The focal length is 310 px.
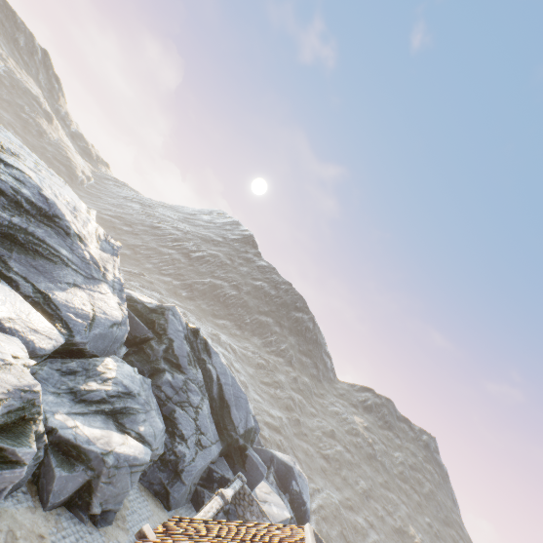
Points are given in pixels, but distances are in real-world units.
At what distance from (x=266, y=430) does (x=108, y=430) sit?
40967 millimetres

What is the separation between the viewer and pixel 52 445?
10.4 metres

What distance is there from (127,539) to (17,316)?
9693 millimetres

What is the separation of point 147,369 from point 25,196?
11.9 m

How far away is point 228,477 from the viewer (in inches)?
805

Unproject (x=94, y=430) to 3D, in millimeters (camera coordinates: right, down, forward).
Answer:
(-6979, 6254, 11700)

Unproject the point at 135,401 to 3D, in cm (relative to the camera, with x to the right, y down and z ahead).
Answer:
(-674, 645, 1491)

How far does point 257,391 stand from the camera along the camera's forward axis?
206ft

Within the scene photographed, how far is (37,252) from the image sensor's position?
45.4ft

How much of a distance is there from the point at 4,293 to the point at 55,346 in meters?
2.54

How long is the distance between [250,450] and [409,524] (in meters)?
65.1

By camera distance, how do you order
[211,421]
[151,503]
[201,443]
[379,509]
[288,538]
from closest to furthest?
[288,538], [151,503], [201,443], [211,421], [379,509]

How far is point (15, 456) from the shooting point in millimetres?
6879

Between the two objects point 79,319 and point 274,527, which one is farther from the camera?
point 79,319

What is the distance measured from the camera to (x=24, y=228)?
13.3 metres

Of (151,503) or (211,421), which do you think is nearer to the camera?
(151,503)

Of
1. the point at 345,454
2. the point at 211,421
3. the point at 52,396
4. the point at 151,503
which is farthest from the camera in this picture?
the point at 345,454

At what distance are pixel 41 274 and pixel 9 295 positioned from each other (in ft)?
8.86

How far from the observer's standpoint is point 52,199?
607 inches

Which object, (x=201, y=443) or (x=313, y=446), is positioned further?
(x=313, y=446)

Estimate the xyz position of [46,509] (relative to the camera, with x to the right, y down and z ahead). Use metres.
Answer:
(-7.34, 7.76, 9.56)

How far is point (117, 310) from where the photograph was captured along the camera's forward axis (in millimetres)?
16639

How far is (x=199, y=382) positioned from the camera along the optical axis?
71.4 feet
